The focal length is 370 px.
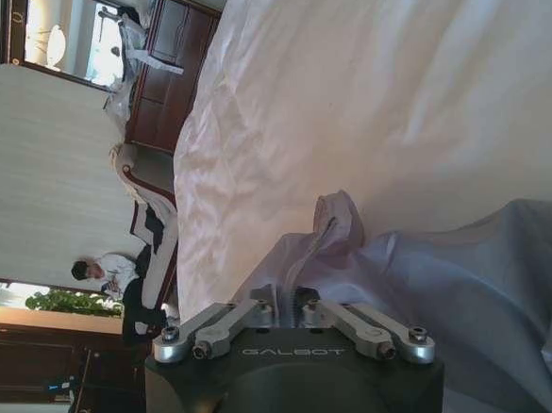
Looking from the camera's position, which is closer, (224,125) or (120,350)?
(224,125)

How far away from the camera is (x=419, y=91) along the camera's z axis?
0.300 metres

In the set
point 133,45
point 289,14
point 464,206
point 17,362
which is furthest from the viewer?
point 17,362

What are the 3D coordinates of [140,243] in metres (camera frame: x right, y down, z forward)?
(-1.533, 0.420, 4.096)

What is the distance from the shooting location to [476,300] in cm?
18.9

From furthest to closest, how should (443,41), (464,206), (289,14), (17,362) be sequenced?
(17,362) → (289,14) → (443,41) → (464,206)

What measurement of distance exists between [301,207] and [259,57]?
1.408ft

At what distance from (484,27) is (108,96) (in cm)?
347.5

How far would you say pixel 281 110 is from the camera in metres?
0.550

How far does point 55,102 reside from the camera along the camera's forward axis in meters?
3.121

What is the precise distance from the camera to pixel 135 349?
473.1cm

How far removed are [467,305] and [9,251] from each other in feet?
15.258

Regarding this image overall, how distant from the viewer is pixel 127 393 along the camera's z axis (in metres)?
3.141

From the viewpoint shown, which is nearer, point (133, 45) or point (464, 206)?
point (464, 206)

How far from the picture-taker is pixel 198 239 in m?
0.868

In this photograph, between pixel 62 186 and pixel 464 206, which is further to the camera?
pixel 62 186

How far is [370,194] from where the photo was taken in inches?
13.13

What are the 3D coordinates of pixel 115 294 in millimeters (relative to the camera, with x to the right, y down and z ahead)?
(-1751, 963, 3937)

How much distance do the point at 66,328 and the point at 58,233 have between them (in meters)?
1.656

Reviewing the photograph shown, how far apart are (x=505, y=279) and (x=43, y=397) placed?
505.8cm

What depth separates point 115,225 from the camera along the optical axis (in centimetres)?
390.8

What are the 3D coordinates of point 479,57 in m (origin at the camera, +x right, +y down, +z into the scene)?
(0.136, -0.099, 0.250)

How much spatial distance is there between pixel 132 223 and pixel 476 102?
404.3 centimetres
